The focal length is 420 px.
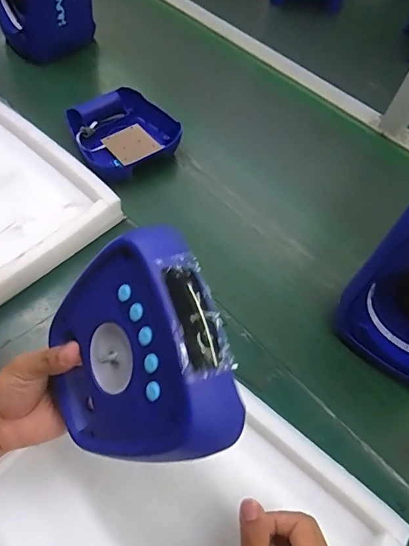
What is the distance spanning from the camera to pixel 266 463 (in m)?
0.467

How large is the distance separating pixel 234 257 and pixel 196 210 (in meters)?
0.105

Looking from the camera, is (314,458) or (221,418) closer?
(221,418)

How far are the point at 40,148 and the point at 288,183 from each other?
55.9 cm

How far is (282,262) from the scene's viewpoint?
0.646 metres

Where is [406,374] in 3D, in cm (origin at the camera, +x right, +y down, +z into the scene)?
(24.2, 12.4, 53.4)

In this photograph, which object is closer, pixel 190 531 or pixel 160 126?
pixel 190 531

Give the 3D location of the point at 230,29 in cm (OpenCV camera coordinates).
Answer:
(5.9, -57.5, 103.7)

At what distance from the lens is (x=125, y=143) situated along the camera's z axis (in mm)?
723

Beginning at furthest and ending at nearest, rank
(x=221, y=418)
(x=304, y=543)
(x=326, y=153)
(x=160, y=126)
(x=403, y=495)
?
(x=326, y=153) → (x=160, y=126) → (x=403, y=495) → (x=304, y=543) → (x=221, y=418)

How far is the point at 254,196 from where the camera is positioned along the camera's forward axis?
1.033m

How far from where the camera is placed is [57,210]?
0.613 metres

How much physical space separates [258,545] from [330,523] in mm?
121

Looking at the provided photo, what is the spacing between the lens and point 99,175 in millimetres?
652

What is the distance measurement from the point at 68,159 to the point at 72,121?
0.116m

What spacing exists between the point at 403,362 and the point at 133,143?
0.523 meters

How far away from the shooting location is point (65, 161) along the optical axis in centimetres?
64.4

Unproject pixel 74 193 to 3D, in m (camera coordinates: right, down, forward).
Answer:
(-0.197, -0.120, 0.633)

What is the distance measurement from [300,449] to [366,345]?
16.4 cm

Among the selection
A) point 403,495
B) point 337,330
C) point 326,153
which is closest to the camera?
point 403,495

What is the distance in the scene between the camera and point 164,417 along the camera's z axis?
0.875 ft

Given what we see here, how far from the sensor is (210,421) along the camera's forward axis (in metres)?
0.261

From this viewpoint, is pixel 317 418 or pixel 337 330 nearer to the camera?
pixel 317 418
